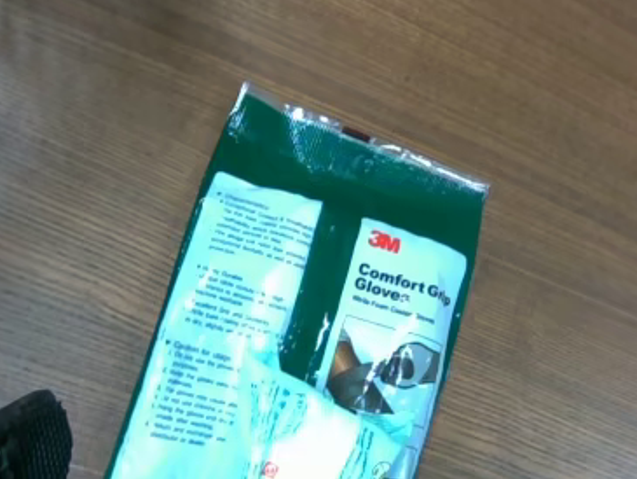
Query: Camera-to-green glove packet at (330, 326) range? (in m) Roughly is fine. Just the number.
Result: 0.26
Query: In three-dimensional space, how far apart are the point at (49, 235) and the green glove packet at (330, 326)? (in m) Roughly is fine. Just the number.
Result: 0.13
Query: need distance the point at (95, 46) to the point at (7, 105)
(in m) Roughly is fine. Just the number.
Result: 0.05
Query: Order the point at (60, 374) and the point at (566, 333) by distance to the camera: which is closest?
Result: point at (60, 374)
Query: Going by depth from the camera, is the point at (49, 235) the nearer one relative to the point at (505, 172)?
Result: yes
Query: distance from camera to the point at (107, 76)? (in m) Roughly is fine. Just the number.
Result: 0.27
